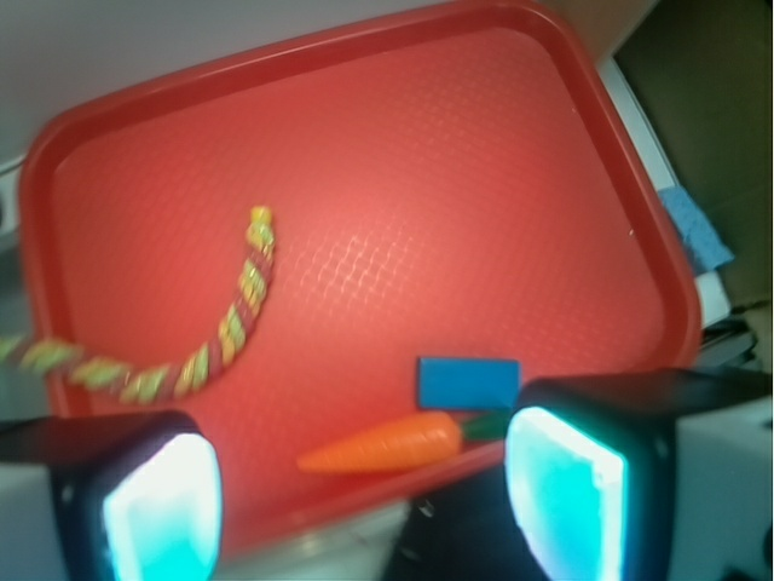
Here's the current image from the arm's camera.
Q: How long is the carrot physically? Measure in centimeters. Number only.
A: 9.4
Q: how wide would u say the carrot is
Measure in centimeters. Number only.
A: 2.4
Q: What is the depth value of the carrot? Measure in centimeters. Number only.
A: 22.4
